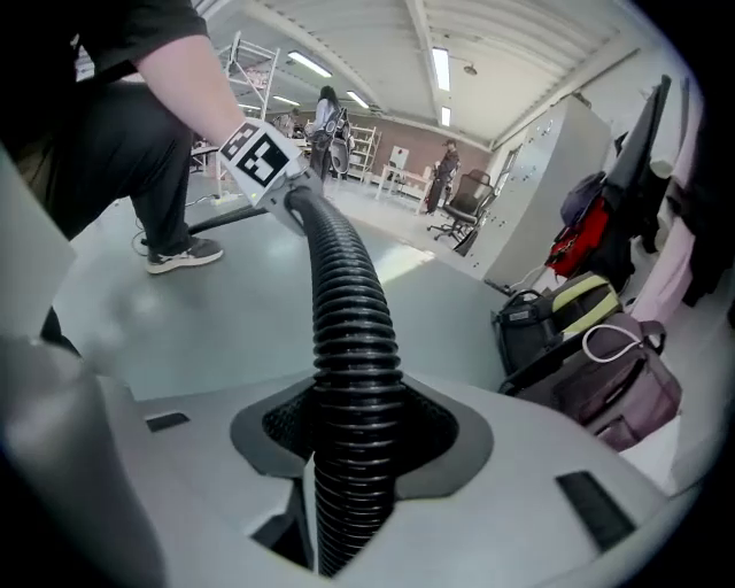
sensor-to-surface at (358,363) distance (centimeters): 7.7
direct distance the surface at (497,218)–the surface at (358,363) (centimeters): 196.5
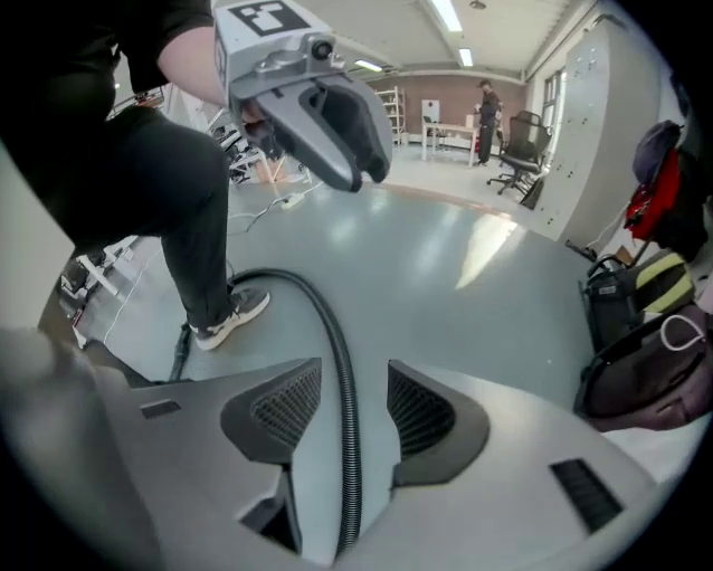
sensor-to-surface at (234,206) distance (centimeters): 130.6
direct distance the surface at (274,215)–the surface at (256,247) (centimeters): 35.4
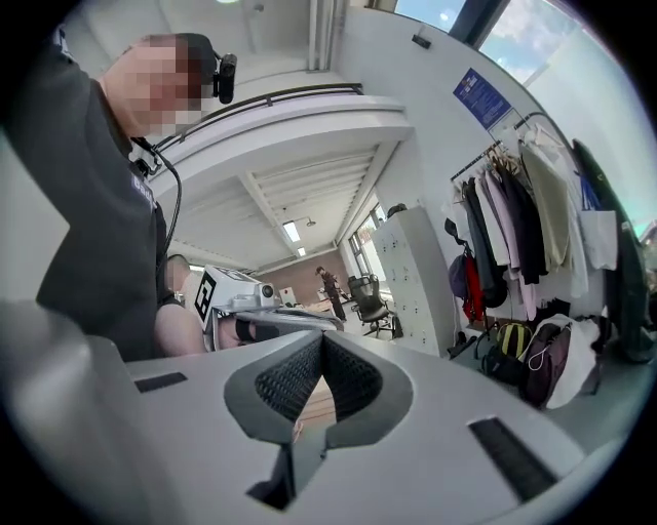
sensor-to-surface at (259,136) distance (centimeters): 116.2
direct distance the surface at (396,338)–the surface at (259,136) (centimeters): 334.1
